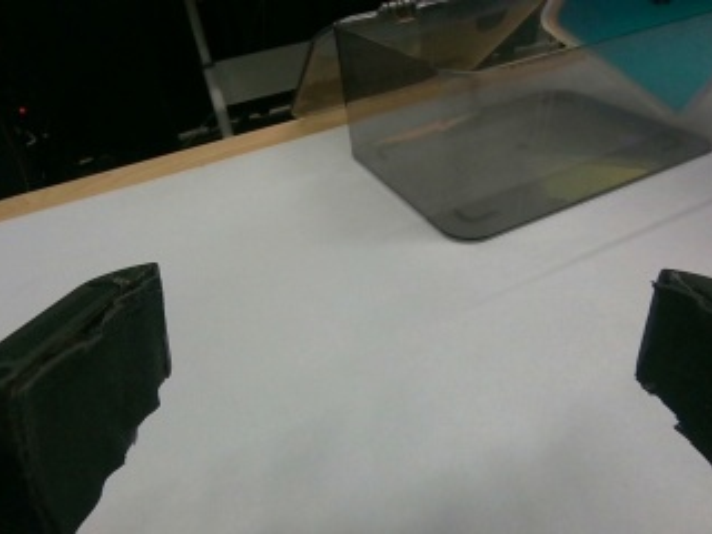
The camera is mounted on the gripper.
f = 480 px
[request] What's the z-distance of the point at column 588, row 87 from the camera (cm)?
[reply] The camera is 25.1 cm from the point at column 588, row 87.
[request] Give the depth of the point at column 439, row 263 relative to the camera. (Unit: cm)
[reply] Its depth is about 27.3 cm.
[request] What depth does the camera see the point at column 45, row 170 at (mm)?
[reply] 1540 mm or so.
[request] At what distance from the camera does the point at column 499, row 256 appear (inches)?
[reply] Maybe 10.7 in.
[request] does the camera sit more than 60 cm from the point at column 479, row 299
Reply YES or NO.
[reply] NO
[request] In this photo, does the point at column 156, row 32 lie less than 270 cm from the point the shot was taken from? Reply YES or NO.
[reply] YES
